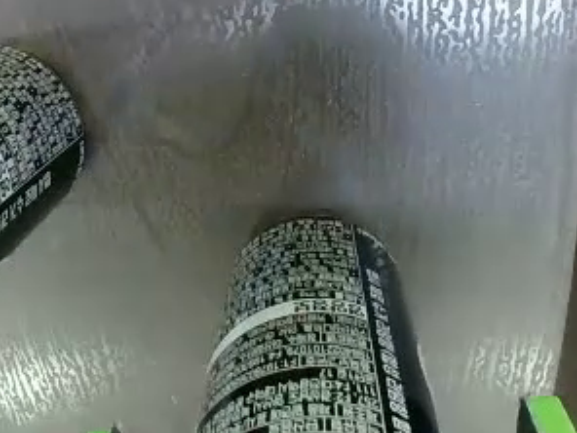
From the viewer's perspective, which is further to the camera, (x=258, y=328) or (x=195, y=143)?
(x=195, y=143)

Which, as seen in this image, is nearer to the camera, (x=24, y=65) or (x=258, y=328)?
(x=258, y=328)

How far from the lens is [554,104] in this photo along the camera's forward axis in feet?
0.636

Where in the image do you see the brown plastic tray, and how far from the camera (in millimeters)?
(461,36), 187 millimeters

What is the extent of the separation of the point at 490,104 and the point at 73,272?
0.138 m

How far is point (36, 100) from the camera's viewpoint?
0.165 meters

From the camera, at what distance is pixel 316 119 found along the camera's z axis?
197 mm

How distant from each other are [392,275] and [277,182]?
43 millimetres

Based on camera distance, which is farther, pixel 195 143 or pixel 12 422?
pixel 12 422

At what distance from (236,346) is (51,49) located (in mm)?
103

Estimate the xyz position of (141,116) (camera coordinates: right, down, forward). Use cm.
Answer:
(-4.2, -2.9, 19.8)

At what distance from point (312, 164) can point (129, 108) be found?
0.055m

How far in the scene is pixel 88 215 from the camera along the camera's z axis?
0.210m

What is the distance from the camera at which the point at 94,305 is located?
0.221 metres

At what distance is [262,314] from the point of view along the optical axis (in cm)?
15.6

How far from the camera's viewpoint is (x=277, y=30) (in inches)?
7.40

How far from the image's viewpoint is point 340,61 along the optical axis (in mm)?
191

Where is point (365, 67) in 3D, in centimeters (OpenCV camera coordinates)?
(2.1, -4.1, 19.1)
